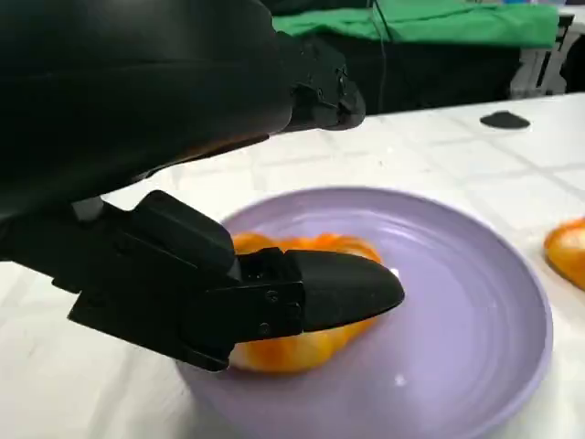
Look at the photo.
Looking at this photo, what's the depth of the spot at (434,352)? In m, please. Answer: 0.190
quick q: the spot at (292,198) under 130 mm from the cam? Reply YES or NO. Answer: NO
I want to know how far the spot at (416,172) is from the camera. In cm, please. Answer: 37.5
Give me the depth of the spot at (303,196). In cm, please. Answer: 28.8
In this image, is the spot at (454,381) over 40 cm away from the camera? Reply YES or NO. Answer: NO
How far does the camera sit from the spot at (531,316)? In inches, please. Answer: 7.2
